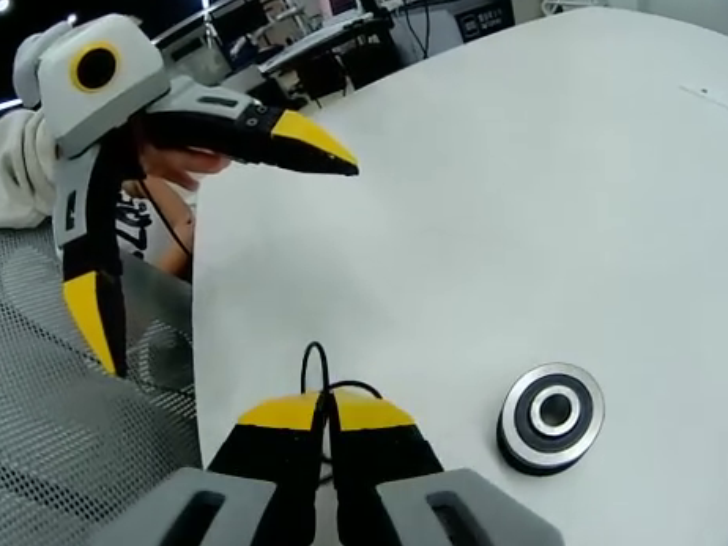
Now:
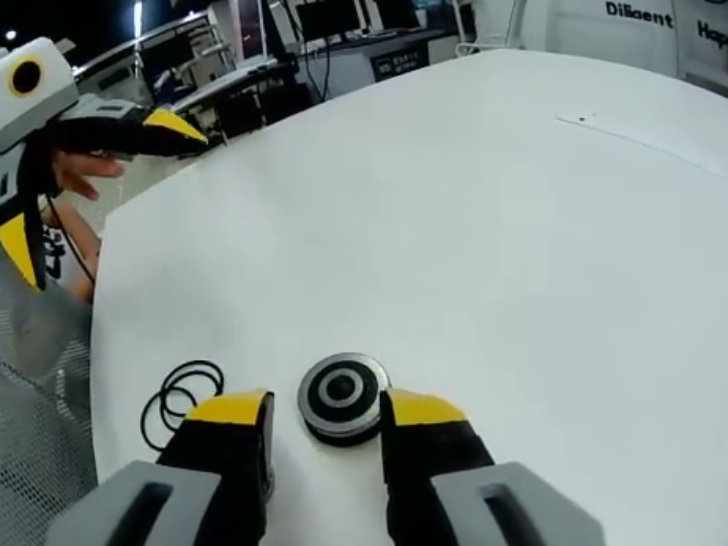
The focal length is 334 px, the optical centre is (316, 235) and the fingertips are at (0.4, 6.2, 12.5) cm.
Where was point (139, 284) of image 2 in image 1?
[239, 262]
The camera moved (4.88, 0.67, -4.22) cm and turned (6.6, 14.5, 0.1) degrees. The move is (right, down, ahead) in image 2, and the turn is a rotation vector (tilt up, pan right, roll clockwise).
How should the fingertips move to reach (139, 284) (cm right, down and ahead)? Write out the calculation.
Same point in image 1: (239, 262)
Lens distortion: too large to triangulate
Depth by eye: about 29.2 cm
Right of the camera: about -17.3 cm
Down from the camera: about 4.8 cm
From the fingertips = (right, down, depth) - fingertips = (-17.3, 4.8, 29.2) - (0.4, 6.2, 12.5) = (-17.7, -1.4, 16.7) cm
If I closed now, would that point be between the fingertips? no
